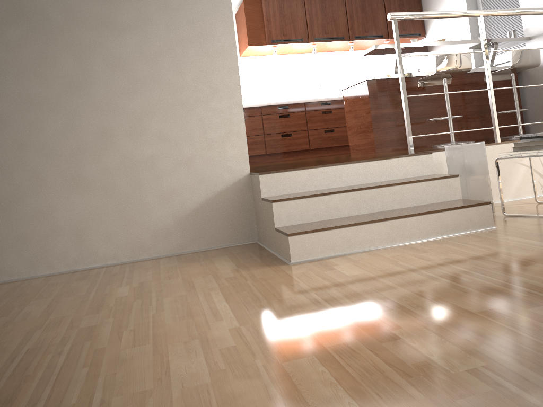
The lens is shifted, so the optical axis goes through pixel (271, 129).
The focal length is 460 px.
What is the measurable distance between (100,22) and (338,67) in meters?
4.80

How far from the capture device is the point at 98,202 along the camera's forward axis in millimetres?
2803

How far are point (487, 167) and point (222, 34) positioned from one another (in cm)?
199

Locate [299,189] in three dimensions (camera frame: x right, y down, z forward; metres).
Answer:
(0.18, 0.37, 2.87)

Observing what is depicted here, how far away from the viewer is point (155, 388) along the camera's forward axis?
3.82ft

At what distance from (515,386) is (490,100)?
9.74 ft

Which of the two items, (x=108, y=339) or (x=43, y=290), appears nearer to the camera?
(x=108, y=339)

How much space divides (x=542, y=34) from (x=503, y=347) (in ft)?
15.3

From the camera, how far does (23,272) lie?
2672 mm

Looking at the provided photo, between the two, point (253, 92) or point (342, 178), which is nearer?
point (342, 178)

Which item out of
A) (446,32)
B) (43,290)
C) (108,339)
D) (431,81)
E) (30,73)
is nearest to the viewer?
(108,339)

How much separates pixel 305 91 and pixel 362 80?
7.51ft

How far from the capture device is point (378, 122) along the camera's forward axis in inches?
186

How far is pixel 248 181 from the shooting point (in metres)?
3.04

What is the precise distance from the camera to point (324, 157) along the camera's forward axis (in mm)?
5583

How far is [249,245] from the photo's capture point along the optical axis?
9.64ft

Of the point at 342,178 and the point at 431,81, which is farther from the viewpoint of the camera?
the point at 431,81

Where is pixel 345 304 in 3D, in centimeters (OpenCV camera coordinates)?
(26, 61, 163)

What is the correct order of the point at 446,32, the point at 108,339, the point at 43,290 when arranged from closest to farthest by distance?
1. the point at 108,339
2. the point at 43,290
3. the point at 446,32

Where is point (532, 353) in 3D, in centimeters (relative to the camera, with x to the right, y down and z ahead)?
(63, 54, 112)

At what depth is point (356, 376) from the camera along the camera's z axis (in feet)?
3.64

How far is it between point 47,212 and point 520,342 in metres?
2.49

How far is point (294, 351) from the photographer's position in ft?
4.22
